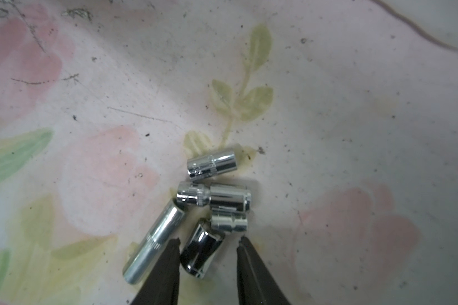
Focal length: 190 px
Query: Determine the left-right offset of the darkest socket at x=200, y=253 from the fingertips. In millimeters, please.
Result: I need to move sideways to line up with the darkest socket at x=200, y=253, and the move is 4 mm to the left.
